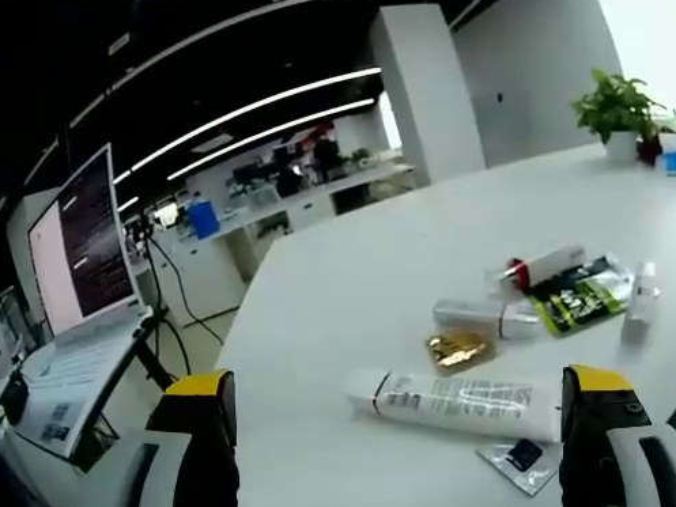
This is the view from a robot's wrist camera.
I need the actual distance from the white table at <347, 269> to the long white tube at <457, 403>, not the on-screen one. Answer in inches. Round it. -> About 17 inches apart.
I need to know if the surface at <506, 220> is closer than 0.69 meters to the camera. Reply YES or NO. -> YES
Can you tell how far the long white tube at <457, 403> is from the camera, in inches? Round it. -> About 7 inches from the camera.
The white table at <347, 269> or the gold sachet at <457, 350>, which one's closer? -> The closer one is the gold sachet.
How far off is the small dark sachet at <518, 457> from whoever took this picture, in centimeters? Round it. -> I'd say 13 centimeters.
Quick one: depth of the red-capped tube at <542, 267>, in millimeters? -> Roughly 294 millimeters.
